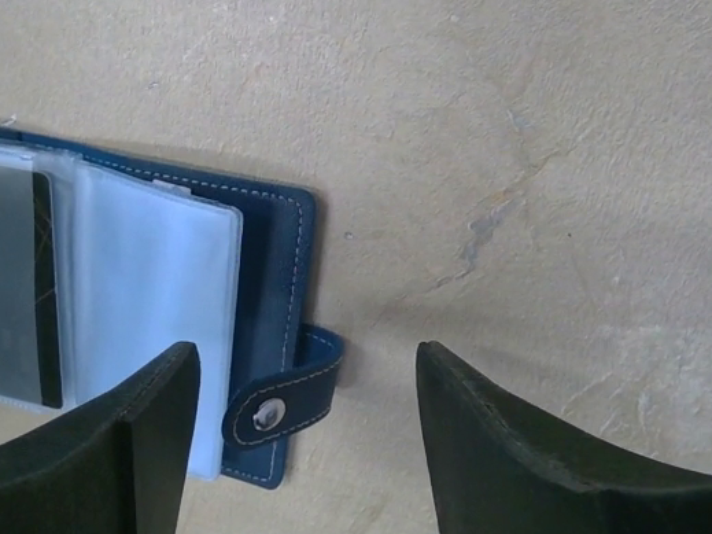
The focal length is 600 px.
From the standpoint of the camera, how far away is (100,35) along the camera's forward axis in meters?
0.169

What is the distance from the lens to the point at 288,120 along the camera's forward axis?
0.163 metres

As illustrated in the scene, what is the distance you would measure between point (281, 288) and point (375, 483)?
0.240ft

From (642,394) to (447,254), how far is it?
63 millimetres

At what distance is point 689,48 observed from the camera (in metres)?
0.136

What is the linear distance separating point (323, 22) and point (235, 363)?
99 mm

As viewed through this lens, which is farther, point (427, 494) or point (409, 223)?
point (427, 494)

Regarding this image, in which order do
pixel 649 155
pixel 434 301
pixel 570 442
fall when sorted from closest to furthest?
1. pixel 570 442
2. pixel 649 155
3. pixel 434 301

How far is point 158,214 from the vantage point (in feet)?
0.534

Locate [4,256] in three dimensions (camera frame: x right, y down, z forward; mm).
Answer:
(-114, -4, 185)

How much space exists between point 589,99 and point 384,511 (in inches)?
5.42

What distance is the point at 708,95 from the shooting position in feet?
0.452

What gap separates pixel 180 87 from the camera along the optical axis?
16.8 centimetres

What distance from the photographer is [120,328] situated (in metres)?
0.181

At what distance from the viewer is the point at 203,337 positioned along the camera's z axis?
0.171 meters

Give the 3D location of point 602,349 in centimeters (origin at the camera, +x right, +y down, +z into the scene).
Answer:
(6.5, 2.2, 16.1)

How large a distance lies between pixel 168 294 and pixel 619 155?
124mm

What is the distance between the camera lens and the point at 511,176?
0.153 meters

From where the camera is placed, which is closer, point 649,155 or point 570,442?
point 570,442

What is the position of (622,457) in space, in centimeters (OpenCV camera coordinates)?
(3.5, 2.5, 8.0)

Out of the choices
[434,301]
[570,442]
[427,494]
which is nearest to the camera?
[570,442]

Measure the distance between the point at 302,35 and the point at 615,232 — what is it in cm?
9.3

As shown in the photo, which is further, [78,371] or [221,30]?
[78,371]
